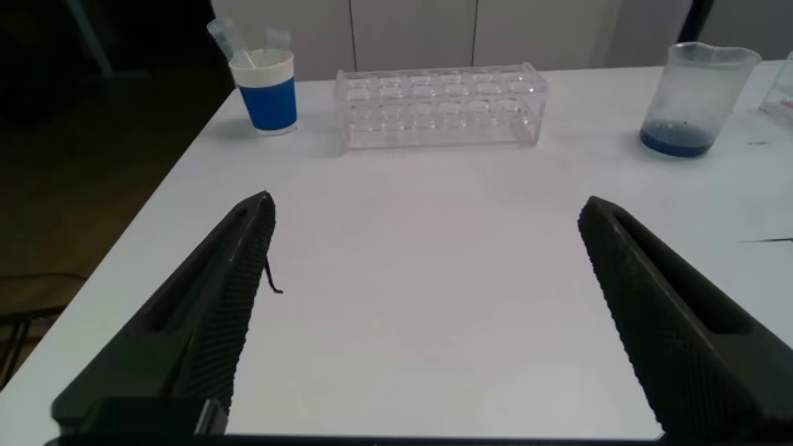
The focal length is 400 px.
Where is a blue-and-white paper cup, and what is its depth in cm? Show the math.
Pixel: (265, 82)
Edges: (260, 50), (265, 133)
Size in the image = √((265 - 260)² + (133 - 50)²) = 83 px
Physical size ≈ 10.5 cm
Depth = focal length · physical size / size in the image = 400 · 10.5 / 83 = 50.6 cm
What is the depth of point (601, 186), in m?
0.41
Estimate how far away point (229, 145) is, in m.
0.51
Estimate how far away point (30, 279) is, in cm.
142.2
